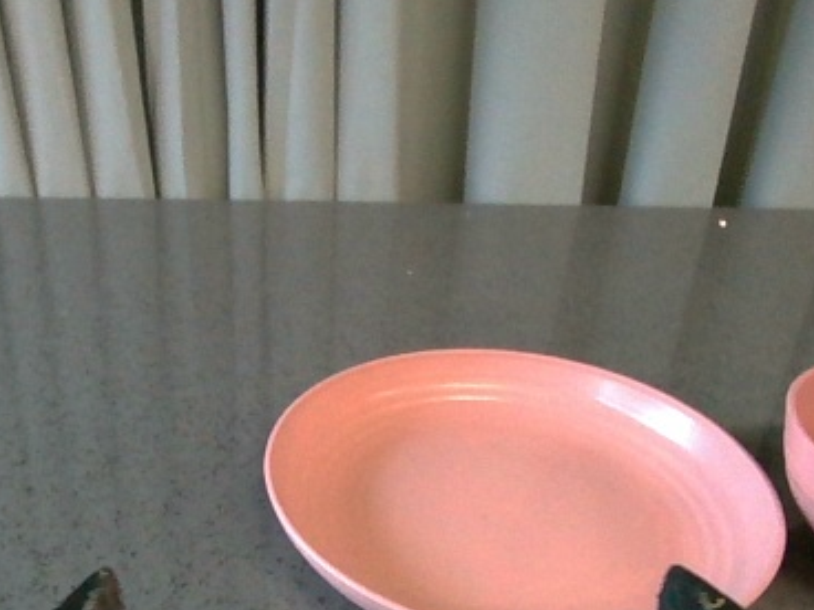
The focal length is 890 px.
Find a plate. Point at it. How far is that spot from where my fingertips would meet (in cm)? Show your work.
Where the fingertips would meet: at (370, 581), depth ≈ 10.2 cm
Plate: at (503, 502), depth ≈ 35.9 cm
Forward = object depth - fingertip depth = 35.9 - 10.2 = 25.7 cm
Right of the fingertips ≈ 7.6 cm
Down from the fingertips ≈ 2.2 cm
Total distance = √(forward² + right² + down²) = √(25.7² + 7.6² + 2.2²) = 26.9 cm
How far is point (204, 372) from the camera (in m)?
0.464
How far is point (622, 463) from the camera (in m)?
0.377
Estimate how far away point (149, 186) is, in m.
0.729
